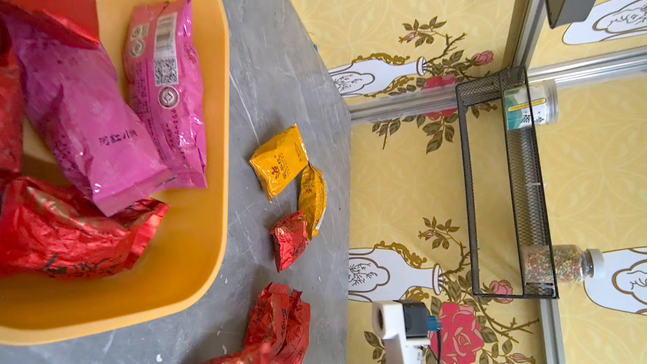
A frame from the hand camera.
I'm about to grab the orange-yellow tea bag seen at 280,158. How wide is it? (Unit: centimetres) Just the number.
5.6

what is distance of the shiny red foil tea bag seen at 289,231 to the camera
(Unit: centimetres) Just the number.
42.1

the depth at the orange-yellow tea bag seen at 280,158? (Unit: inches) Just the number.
16.1

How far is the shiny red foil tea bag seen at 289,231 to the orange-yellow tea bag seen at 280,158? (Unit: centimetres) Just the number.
9.1

